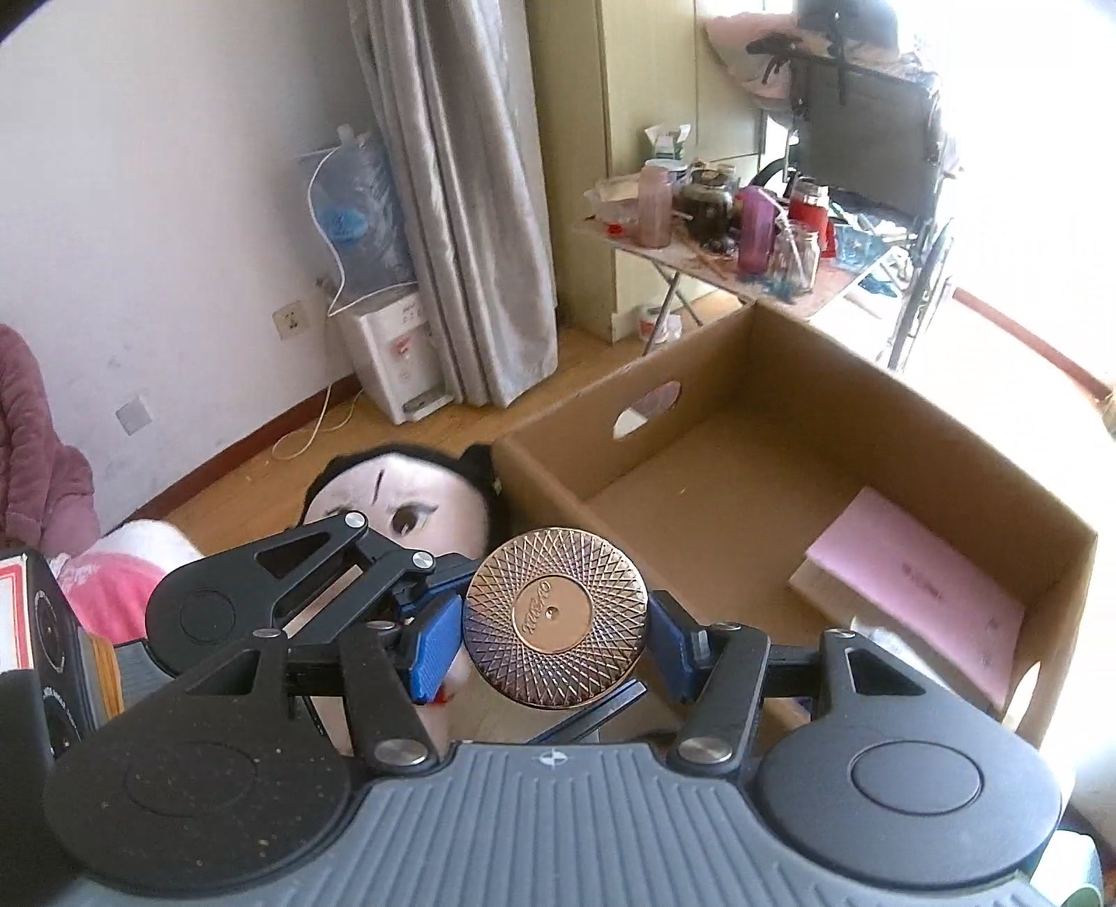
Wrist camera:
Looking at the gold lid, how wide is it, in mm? 46 millimetres
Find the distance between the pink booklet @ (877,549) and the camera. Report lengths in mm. 353 millimetres
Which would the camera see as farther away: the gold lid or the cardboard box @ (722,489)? the cardboard box
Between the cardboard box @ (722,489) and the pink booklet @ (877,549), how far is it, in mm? 145 millimetres
